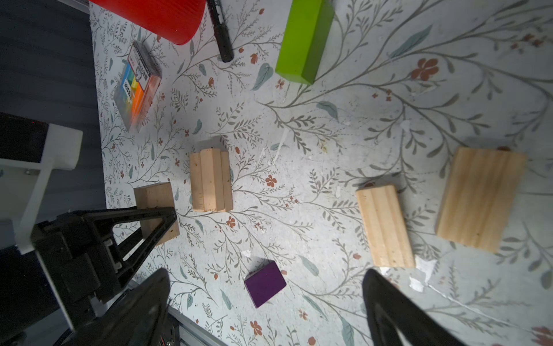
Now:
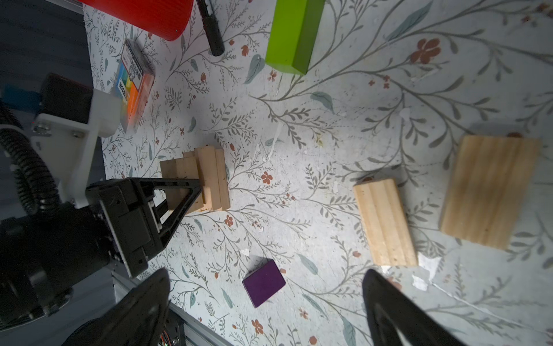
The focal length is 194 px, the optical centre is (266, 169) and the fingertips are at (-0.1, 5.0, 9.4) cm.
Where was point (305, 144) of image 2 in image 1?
[310, 150]
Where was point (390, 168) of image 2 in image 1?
[390, 175]
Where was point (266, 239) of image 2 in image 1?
[268, 241]
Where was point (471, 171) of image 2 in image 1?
[465, 181]
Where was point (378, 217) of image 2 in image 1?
[378, 221]
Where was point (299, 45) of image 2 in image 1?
[309, 57]
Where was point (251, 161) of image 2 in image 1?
[256, 164]
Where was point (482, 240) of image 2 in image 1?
[474, 244]
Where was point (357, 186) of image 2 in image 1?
[360, 191]
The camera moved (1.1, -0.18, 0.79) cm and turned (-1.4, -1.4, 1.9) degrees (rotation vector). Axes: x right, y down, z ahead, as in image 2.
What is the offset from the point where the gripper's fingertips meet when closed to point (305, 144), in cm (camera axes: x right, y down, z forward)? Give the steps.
In image 1: (310, 150)
Lens distortion: small
Corrected for the turn = (310, 150) rotated by (1.4, 1.4, -1.9) degrees = (314, 144)
Disparity in x = 314 − 305 = 9 px, too small to triangulate
Depth ≈ 19.0 cm
Right of the camera = (x − centre x) × depth ÷ focal length = (305 − 266) × 19.0 ÷ 194 = 3.8 cm
Down from the camera = (y − centre y) × depth ÷ focal length = (144 − 169) × 19.0 ÷ 194 = -2.4 cm
Offset = (right, down, depth) − fingertips = (3.8, -2.4, 19.0) − (-0.1, 5.0, 9.4) = (3.9, -7.4, 9.6) cm
Between the fingers? no
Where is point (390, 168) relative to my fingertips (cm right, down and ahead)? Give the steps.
In image 1: (390, 175)
Lens distortion: small
Corrected for the turn = (390, 175) rotated by (1.4, 1.4, -1.9) degrees = (397, 166)
Disparity in x = 397 − 390 = 7 px, too small to triangulate
Depth ≈ 15.1 cm
Right of the camera = (x − centre x) × depth ÷ focal length = (390 − 266) × 15.1 ÷ 194 = 9.7 cm
Down from the camera = (y − centre y) × depth ÷ focal length = (168 − 169) × 15.1 ÷ 194 = -0.1 cm
Offset = (right, down, depth) − fingertips = (9.7, -0.1, 15.1) − (-0.1, 5.0, 9.4) = (9.8, -5.1, 5.7) cm
Between the fingers? no
